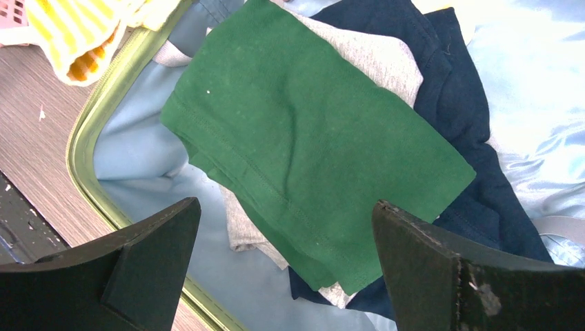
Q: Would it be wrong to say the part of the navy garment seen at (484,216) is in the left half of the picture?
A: yes
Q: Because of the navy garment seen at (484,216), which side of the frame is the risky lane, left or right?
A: right
